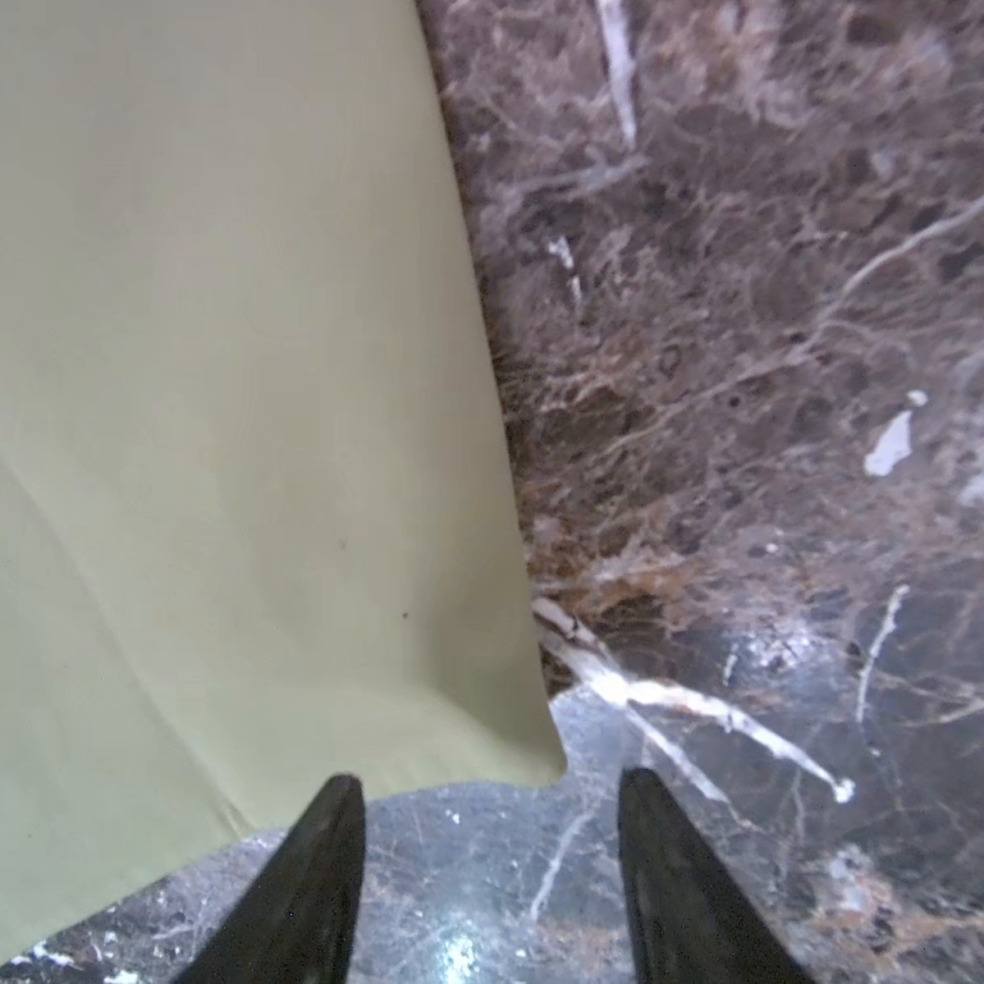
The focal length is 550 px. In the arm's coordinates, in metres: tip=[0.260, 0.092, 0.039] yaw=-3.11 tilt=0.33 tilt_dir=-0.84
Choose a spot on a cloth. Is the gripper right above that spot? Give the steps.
Cloth: pixel (118, 571)
Going straight down, the gripper lands at: (515, 703)
Error right in the image ≈ -0.094 m
Error up in the image ≈ 0.024 m
Image right, in the arm's axes = (cos(yaw), sin(yaw)) = (cos(-3.11), sin(-3.11)) = (-1.000, -0.032)
Image up, in the arm's axes = (-sin(yaw), cos(yaw)) = (0.032, -1.000)
Move = error right * image right + error up * image up = -0.094 * (-1.000, -0.032) + 0.024 * (0.032, -1.000) = (0.095, -0.021) m
New position = tip + move = (0.260, 0.092) + (0.095, -0.021) = (0.355, 0.071) m
Distance to move = sqrt(0.095^2 + (-0.021)^2) = 0.097 m
Lined up (within 0.02 m)? 0.097 >= 0.02, so no
